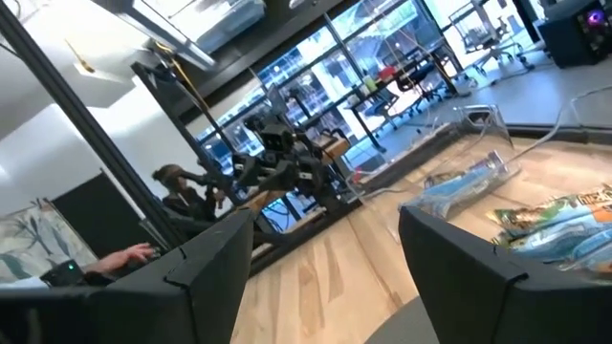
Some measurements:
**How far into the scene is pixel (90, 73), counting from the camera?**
About 2.63 meters

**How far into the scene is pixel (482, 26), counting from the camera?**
About 4.17 meters

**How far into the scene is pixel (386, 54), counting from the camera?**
About 4.38 meters

